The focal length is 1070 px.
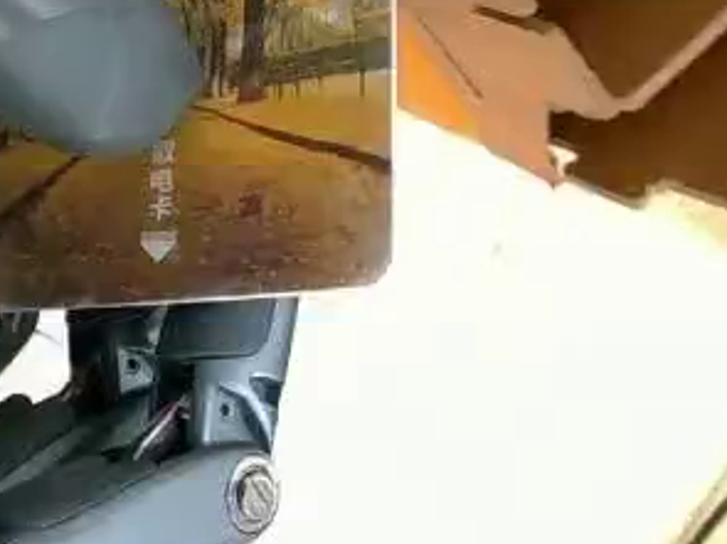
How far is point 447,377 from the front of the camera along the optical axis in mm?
393

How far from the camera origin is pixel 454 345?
0.390m

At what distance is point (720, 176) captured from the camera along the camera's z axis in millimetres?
238

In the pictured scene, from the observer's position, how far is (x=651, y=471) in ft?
1.597

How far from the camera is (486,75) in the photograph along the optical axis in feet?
0.817

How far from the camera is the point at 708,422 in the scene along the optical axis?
49.5 centimetres

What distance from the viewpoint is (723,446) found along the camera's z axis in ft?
1.669

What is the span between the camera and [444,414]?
0.400 meters

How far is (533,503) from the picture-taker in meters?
0.450
